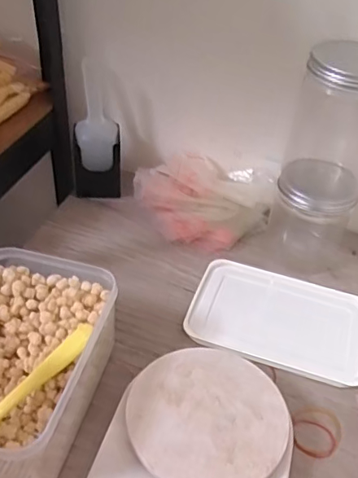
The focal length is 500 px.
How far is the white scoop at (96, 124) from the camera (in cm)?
63.9
